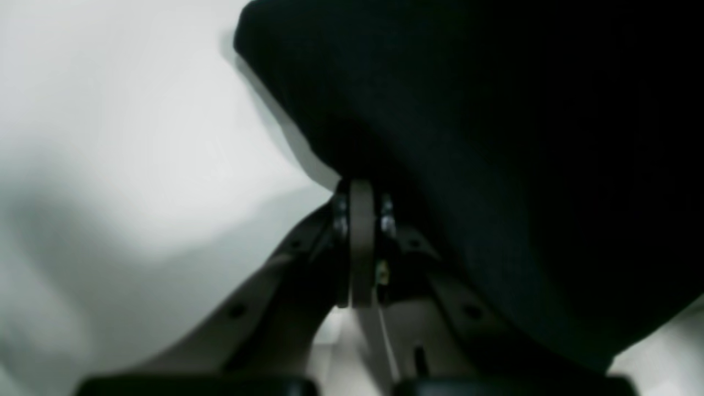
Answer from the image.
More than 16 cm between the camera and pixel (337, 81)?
Nope
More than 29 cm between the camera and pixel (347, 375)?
Nope
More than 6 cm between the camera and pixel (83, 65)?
Yep
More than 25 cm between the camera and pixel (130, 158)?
Nope
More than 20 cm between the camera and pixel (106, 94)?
Nope
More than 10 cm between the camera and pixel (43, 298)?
Yep
